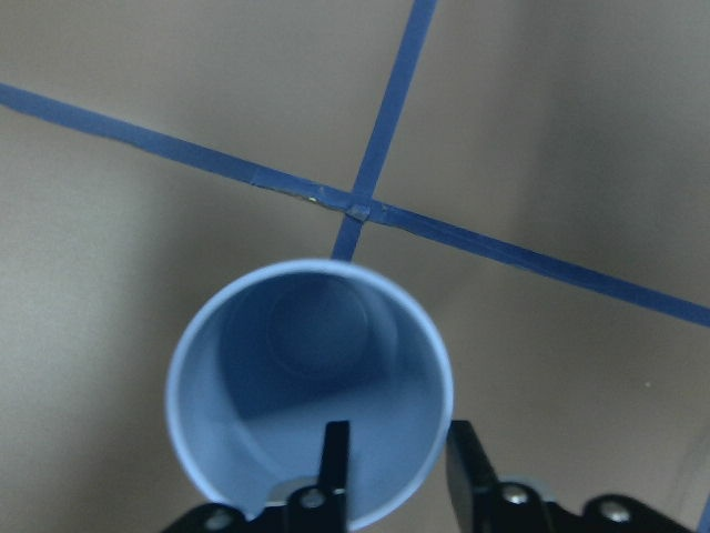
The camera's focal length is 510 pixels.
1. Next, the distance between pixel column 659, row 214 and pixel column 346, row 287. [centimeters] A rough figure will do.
17
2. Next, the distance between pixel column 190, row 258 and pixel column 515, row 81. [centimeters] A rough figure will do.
18
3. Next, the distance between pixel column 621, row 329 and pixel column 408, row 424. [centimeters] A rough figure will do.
15
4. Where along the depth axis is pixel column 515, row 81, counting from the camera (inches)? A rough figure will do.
10
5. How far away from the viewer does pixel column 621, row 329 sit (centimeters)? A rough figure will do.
28
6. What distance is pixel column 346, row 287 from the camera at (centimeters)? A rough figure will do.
25
